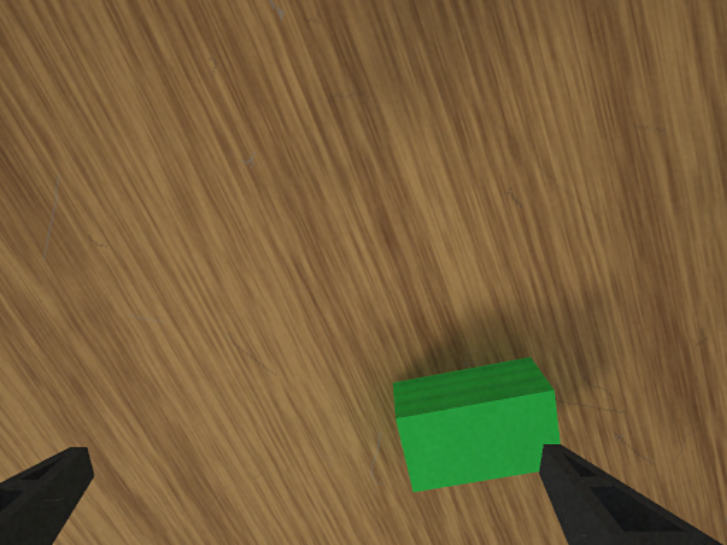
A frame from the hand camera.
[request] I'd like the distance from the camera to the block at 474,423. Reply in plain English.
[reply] The depth of the block at 474,423 is 11.9 cm.
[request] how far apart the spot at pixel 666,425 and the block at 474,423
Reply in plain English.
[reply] Straight-line distance, the spot at pixel 666,425 to the block at 474,423: 7.0 cm.
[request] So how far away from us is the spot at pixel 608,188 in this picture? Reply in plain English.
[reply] Looking through the camera, the spot at pixel 608,188 is about 11.7 cm away.
